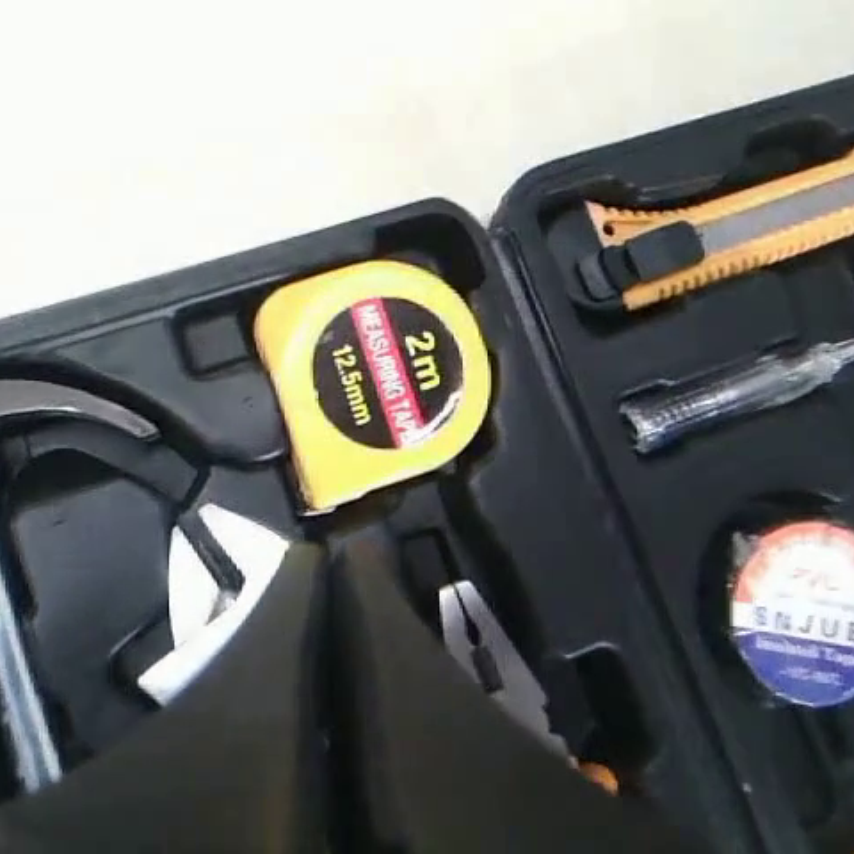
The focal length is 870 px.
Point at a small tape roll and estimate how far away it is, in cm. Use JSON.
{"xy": [806, 614], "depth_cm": 24.5}
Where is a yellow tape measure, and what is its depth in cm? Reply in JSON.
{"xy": [372, 374], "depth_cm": 23.2}
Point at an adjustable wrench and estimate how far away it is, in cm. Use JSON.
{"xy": [189, 604], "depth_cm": 22.0}
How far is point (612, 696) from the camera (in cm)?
23.7
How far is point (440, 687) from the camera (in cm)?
8.0
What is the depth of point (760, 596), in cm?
24.2
